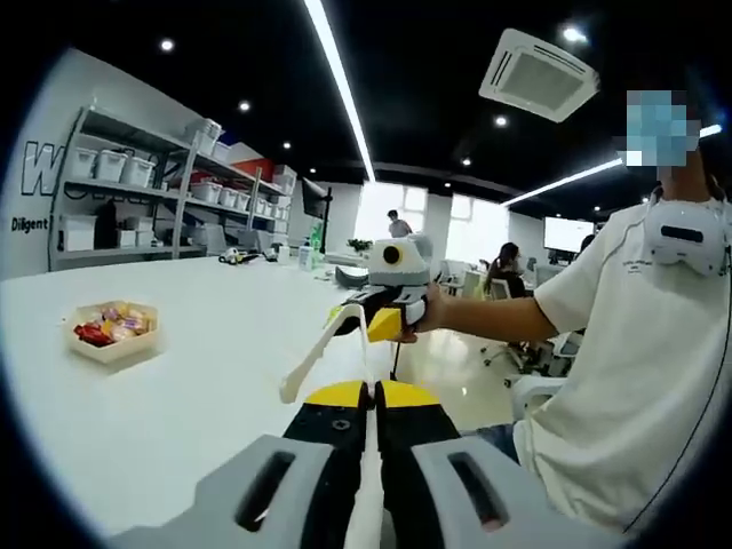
what is distance between pixel (278,195) and pixel (260,199)
Measure in centimetres. A rough figure will do. Write numbers in words.

Seventy-one centimetres.

How far is it from pixel (213,138) over to pixel (384,248)? Measure in centimetres. A rough figure will do. Write numbers in words.

Three hundred one centimetres.

Give me the depth of pixel (384,248). Measure in centimetres. A rough figure will do. Write numbers in words.

Thirty-three centimetres.

Guess how far pixel (259,331) is from the lens. Measure in centimetres. A rough figure will do. Write numbers in words.

Forty-three centimetres.

